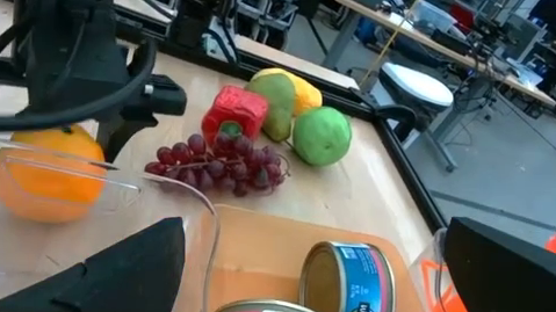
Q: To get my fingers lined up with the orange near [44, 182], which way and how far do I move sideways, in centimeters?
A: left: 16.6
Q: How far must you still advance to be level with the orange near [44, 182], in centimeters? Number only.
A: 13.3
